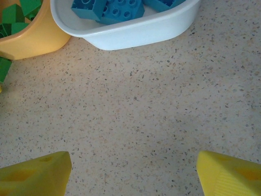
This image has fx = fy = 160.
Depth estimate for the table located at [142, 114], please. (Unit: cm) It's roughly 19.0 cm from the lens.
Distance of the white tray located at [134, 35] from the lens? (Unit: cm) It's about 15.7 cm away.
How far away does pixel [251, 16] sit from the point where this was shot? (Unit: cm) Maybe 17.1 cm.
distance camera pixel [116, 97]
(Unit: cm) Around 20.3 cm.
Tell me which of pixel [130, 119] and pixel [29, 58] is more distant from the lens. The more distant is pixel [29, 58].
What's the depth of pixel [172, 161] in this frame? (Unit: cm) 17.3 cm.
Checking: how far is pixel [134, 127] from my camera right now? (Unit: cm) Looks like 19.1 cm.
